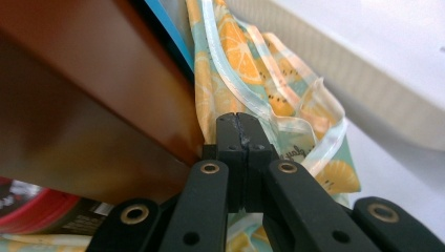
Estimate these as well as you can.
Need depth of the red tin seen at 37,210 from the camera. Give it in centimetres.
Somewhere near 9.1 centimetres.

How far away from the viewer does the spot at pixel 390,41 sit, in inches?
It's 6.7 inches away.

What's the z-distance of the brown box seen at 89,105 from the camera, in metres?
Maybe 0.055 metres.

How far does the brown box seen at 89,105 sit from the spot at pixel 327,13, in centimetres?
About 21.6 centimetres, straight-line.

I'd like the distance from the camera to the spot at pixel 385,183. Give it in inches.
Maybe 4.9 inches.

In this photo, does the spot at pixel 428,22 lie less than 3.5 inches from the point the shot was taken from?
Nope

